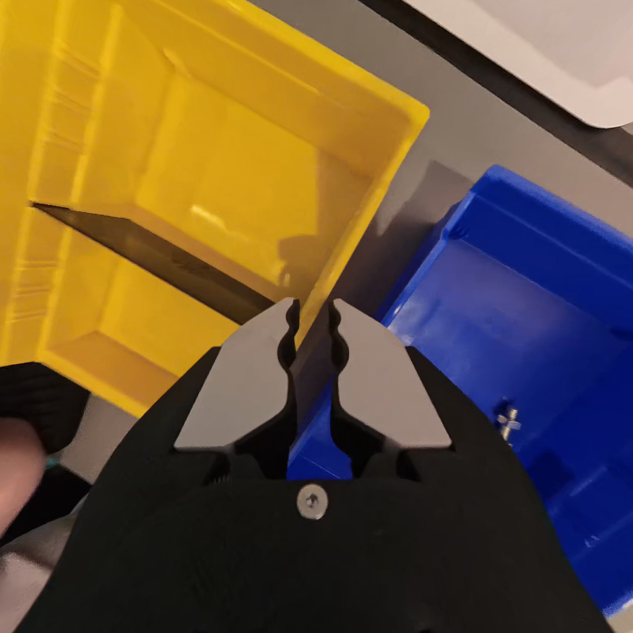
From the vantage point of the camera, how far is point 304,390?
270 millimetres

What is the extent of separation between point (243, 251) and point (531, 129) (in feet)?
0.786

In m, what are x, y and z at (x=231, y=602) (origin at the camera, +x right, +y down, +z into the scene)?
(-0.012, 0.042, 0.039)

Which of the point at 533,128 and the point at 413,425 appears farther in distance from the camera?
the point at 533,128

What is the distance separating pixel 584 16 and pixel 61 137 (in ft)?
1.134

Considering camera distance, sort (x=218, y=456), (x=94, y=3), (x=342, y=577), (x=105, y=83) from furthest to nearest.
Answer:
(x=105, y=83) → (x=94, y=3) → (x=218, y=456) → (x=342, y=577)

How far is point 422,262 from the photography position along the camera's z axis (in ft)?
0.423

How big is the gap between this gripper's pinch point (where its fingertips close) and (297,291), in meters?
0.103

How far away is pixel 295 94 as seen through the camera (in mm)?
152

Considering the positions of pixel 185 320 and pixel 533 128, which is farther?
pixel 185 320

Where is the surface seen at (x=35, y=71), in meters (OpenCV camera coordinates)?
(-0.158, -0.138, 0.149)

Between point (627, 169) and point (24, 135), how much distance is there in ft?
1.298

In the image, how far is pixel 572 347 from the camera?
22.1 centimetres

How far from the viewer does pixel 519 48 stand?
177mm

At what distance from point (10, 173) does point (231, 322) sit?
0.172 meters

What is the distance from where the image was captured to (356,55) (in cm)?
19.5

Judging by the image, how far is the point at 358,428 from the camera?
0.068 meters

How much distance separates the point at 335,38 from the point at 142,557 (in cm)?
28.9

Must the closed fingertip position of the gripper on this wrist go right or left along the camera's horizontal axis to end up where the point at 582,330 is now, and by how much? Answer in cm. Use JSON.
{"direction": "right", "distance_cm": 21.8}

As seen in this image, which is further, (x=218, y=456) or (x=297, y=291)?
(x=297, y=291)

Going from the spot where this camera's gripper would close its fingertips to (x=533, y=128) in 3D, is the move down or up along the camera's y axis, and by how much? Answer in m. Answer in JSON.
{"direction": "up", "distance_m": 0.128}

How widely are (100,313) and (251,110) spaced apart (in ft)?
0.805

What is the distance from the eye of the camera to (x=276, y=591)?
0.131 ft

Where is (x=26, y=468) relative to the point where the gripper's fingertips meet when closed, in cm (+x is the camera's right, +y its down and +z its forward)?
(-32.5, 17.8, 15.4)

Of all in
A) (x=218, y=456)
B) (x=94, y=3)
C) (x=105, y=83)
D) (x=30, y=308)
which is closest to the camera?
(x=218, y=456)

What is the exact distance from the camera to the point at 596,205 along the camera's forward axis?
0.195 metres

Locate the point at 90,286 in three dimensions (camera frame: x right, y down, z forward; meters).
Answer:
(-0.214, -0.028, 0.252)
